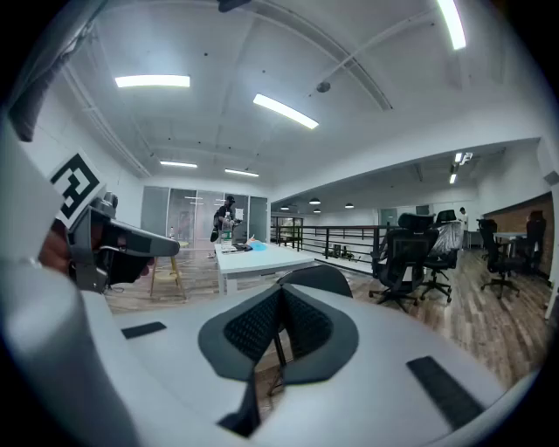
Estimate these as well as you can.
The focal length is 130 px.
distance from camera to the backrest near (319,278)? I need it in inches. Roughly 22in.
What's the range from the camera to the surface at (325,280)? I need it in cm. Around 58cm.
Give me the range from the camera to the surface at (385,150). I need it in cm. 213cm from the camera.
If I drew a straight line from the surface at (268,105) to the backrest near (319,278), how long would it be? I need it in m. My estimate is 2.45m.
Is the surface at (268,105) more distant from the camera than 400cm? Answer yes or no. no
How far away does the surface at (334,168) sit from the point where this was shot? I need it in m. About 3.36m from the camera.
